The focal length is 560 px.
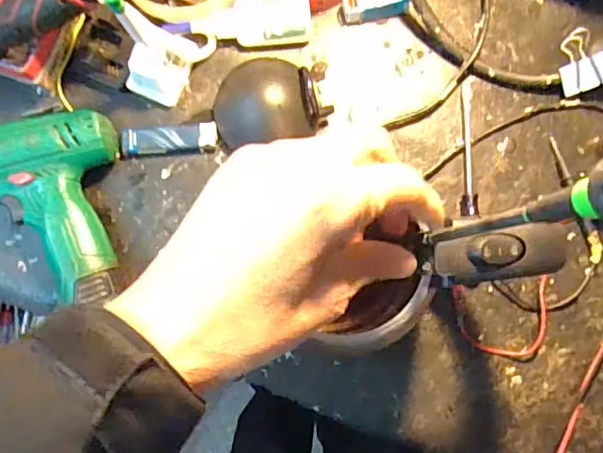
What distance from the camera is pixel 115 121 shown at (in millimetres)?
505

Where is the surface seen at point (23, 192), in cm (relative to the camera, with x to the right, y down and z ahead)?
(-22.8, -2.8, 46.6)

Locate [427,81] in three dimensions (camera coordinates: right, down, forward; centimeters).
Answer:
(11.6, -13.2, 51.1)

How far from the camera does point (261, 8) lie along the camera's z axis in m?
0.488

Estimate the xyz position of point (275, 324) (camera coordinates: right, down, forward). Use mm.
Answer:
(-10, 38, 213)

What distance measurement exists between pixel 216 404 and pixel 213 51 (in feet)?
3.298

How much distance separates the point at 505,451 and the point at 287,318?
1.213 ft

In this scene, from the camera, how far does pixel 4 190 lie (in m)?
0.470

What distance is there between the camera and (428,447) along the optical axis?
1.621ft

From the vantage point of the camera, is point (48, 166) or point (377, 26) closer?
point (48, 166)

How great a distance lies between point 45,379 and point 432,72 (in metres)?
0.428

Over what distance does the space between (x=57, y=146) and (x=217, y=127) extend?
5.13 inches

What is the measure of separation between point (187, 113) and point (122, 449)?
0.370 metres

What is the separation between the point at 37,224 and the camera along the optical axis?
18.14 inches

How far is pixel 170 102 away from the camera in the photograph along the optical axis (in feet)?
1.647

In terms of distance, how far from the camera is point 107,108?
50.5cm

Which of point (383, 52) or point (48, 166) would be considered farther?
point (383, 52)

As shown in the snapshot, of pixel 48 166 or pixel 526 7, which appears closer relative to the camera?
pixel 48 166

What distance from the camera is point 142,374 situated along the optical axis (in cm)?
18.2

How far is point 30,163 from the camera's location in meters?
0.463

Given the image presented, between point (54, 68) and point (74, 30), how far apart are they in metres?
0.038
